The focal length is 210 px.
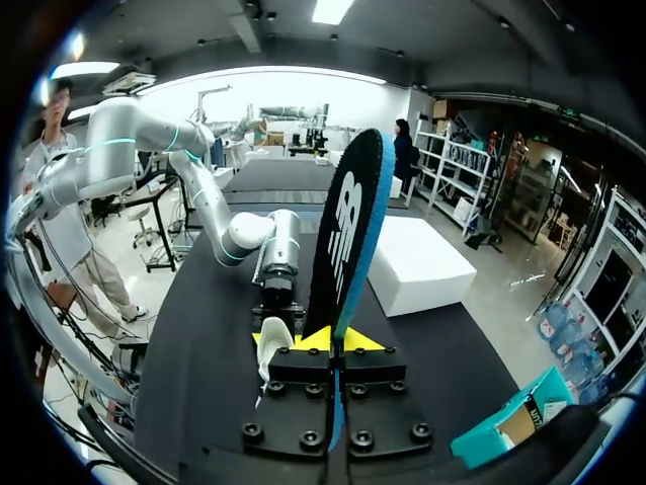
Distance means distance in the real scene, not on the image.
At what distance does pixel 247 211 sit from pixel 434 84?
4.868m

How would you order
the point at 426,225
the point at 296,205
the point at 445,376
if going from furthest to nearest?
the point at 296,205
the point at 426,225
the point at 445,376

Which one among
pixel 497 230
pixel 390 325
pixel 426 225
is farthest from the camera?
pixel 497 230

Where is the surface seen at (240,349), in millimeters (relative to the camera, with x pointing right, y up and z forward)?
(-201, -253, 435)

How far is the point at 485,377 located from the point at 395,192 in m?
1.385

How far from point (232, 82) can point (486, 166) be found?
4.939 metres

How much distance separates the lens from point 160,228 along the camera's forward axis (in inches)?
56.58

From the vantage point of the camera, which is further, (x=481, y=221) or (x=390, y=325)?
(x=481, y=221)

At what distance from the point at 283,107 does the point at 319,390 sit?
62.03 inches

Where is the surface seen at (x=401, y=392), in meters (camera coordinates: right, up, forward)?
(0.028, -0.056, 0.061)

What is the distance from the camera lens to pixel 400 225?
2.509ft

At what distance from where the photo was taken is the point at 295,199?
1.279 m

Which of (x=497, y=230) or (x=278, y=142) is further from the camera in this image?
(x=278, y=142)

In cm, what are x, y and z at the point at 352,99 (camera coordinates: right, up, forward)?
(57.2, 303.0, 374.1)

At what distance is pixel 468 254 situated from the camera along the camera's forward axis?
8.044ft

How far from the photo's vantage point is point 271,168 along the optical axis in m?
1.963

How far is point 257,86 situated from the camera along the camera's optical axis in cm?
335.8

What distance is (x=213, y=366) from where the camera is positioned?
0.381m

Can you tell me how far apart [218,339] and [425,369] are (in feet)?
1.714

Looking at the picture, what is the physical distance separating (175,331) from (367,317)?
538mm

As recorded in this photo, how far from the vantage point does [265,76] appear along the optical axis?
10.796 feet

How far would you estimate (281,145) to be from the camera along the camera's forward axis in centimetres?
399.8

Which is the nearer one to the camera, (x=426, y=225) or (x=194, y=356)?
(x=194, y=356)
